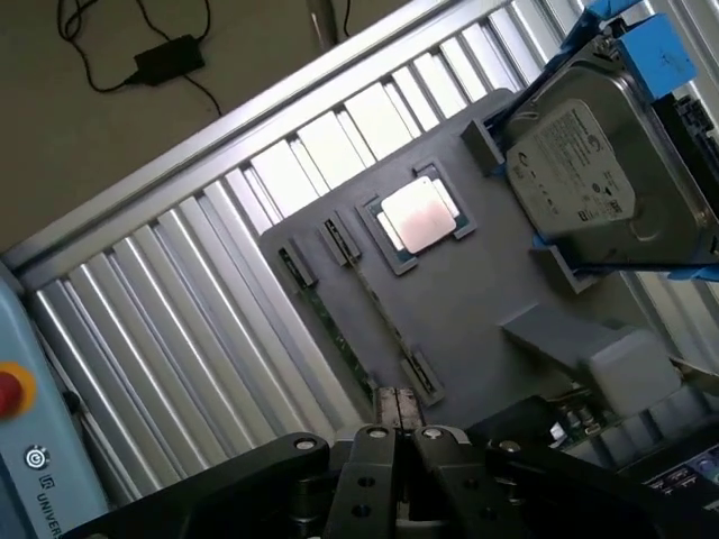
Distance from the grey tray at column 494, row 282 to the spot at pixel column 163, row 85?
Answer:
118.9 cm
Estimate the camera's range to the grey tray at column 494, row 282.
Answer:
31.0 cm
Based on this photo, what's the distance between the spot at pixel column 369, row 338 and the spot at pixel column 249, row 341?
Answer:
8.9 cm
